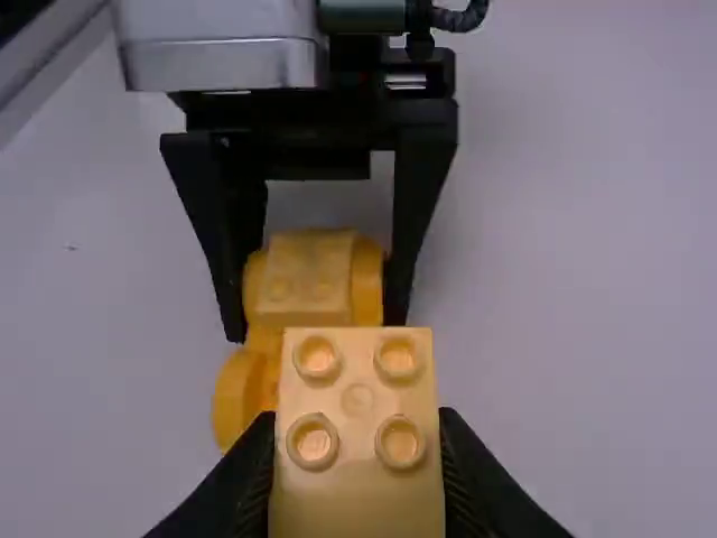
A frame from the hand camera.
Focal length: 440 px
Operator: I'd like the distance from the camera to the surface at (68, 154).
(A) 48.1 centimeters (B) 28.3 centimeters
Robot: B
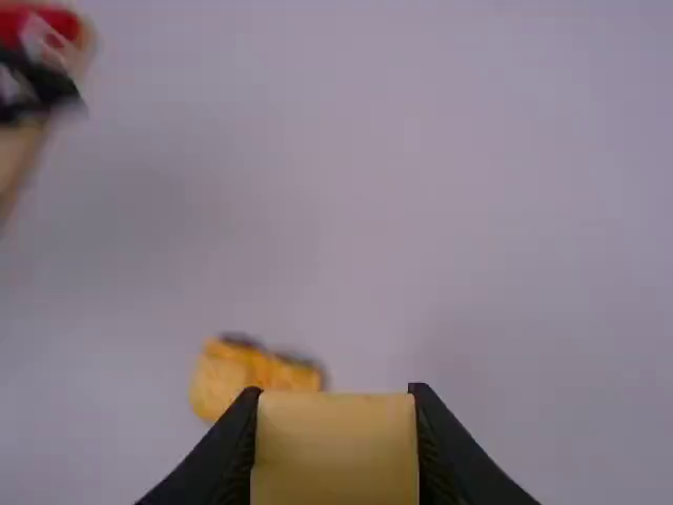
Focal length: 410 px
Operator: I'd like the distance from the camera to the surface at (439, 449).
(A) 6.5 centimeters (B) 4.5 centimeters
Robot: A
